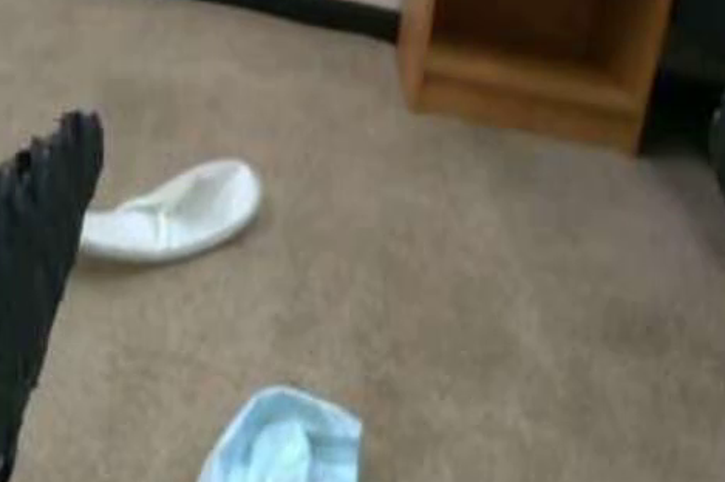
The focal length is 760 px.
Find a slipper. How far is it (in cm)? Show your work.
Position in the image: (203, 207)
Opposite edges: (159, 189), (187, 256)
Apparent size = sqrt((187 - 159)**2 + (256 - 189)**2) = 73 px
True size ~ 8.2 cm
Depth = focal length * true size / apparent size = 760 * 8.2 / 73 = 85.4 cm
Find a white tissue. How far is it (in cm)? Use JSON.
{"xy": [280, 470], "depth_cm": 55.8}
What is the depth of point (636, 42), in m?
1.287
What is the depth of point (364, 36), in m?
1.525
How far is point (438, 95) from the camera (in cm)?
125.2
